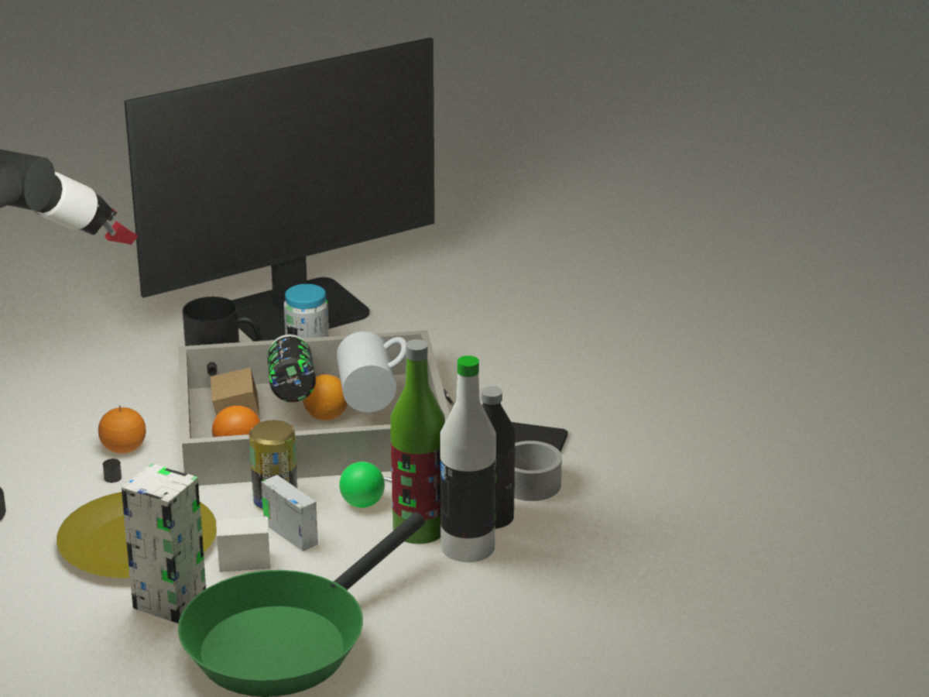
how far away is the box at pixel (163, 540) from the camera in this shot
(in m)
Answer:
The box at pixel (163, 540) has a depth from the camera of 2.63 m.
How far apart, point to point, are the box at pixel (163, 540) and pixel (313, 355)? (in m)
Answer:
Measured point to point, the box at pixel (163, 540) and pixel (313, 355) are 0.67 m apart.
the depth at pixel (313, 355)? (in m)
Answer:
The image puts pixel (313, 355) at a depth of 3.24 m.
